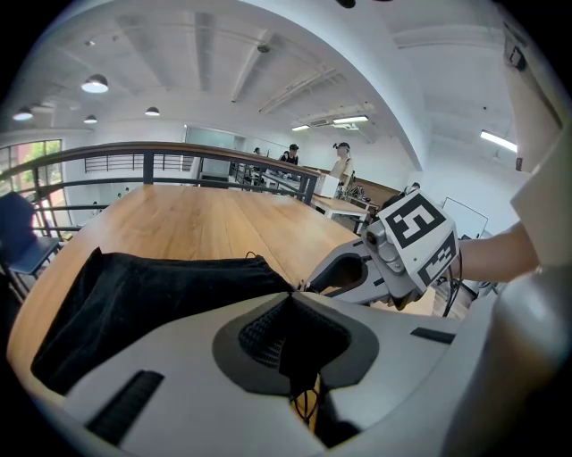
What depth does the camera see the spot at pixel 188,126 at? Looks like 394.2 centimetres.
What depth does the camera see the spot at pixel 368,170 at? Looks like 381.2 centimetres.
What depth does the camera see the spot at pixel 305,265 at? Looks like 30.5 centimetres.
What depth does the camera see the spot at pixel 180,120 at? Looks like 357.3 centimetres.
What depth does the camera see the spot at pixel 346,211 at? Looks like 132.2 centimetres.
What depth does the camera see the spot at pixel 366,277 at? Looks like 14.1 centimetres.
